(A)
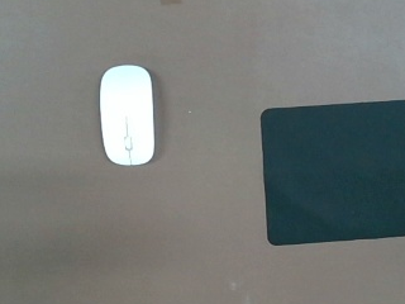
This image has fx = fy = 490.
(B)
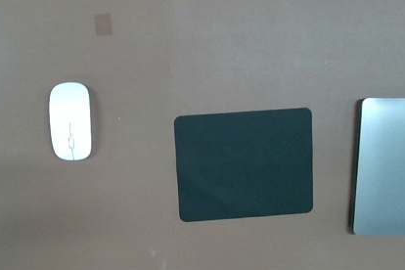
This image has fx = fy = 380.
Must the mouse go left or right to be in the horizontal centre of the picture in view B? right
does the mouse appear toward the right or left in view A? left
